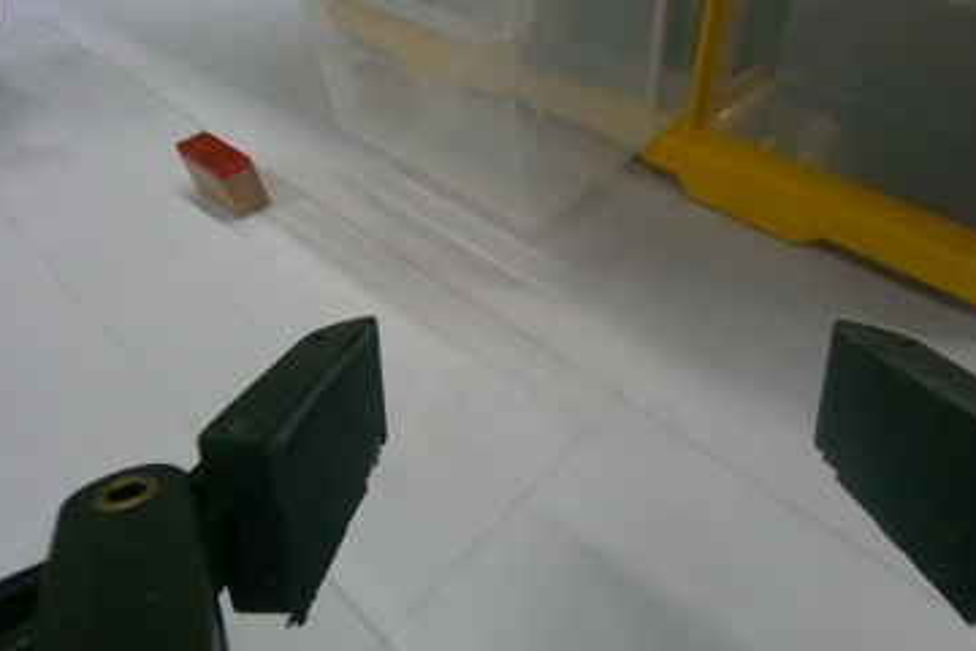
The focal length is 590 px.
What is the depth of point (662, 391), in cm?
18.8
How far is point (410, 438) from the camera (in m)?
0.177
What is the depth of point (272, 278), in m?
0.225
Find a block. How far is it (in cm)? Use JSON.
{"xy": [223, 169], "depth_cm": 23.4}
